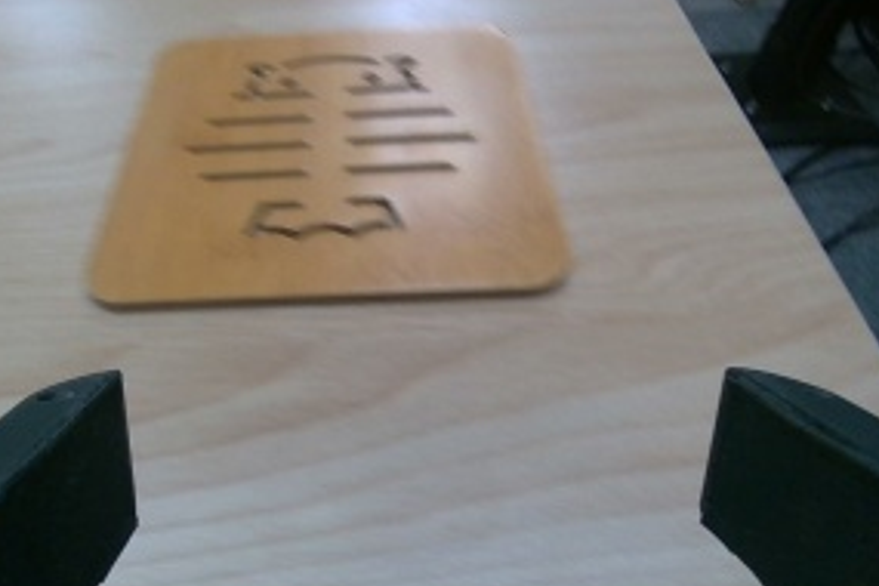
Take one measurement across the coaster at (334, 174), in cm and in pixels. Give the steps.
Physical size ≈ 13.6 cm
Edge pixels: (121, 173), (537, 158)
Size in the image = √((537 - 121)² + (173 - 158)²) = 416 px
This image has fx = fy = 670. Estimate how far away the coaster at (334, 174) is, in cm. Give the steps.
Distance from the camera = focal length × physical size / size in the image = 670 × 13.6 / 416 = 21.9 cm
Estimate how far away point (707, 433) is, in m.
0.159
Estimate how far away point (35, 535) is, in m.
0.071
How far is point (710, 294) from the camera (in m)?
0.184
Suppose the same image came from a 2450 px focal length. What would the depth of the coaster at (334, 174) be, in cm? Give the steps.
Distance from the camera = focal length × physical size / size in the image = 2450 × 13.6 / 416 = 80.1 cm
